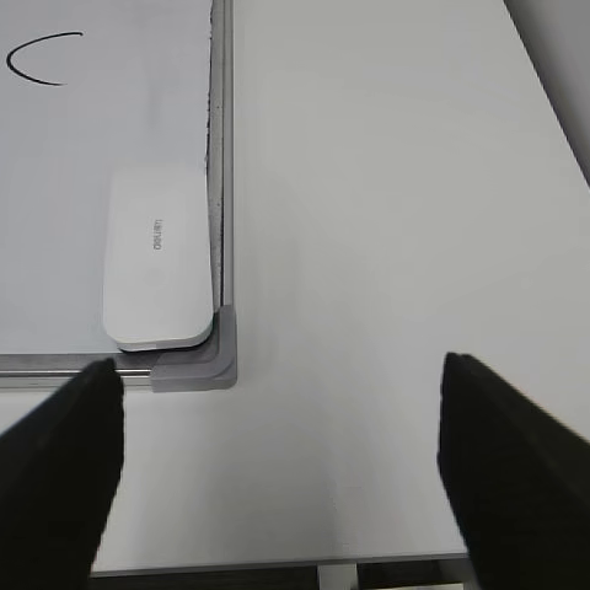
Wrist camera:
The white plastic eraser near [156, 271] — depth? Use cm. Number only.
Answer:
35.6
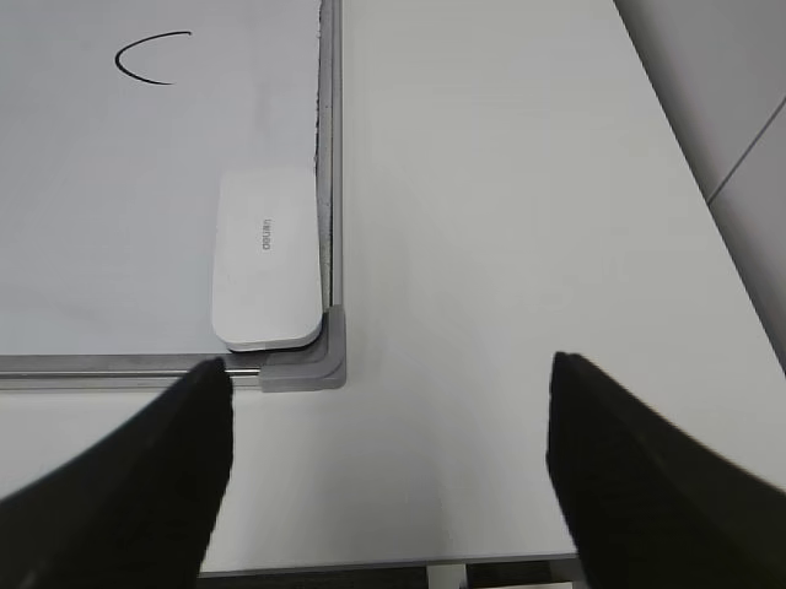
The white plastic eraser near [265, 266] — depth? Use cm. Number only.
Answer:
35.7
